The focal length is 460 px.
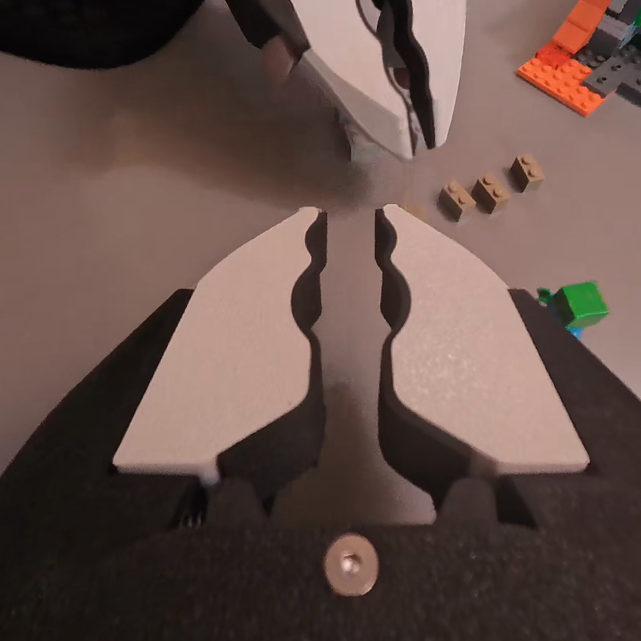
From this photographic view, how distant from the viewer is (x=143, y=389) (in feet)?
0.26

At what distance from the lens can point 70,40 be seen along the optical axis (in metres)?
0.24

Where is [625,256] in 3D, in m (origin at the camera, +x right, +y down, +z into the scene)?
(0.140, -0.031, 0.199)

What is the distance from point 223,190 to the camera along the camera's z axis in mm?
219

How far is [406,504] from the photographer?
0.17 metres

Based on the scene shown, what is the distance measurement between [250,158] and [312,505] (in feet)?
0.52

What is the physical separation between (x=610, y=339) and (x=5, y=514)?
0.658ft

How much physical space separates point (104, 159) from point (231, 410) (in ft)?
0.67

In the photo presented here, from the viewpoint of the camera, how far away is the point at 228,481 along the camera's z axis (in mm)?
66

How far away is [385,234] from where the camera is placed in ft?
0.39

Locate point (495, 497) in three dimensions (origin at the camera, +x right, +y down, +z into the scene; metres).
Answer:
(0.024, 0.023, 0.067)

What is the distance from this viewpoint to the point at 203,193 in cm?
21.9

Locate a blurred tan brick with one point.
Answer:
[414,209]

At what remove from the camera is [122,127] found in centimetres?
23.5
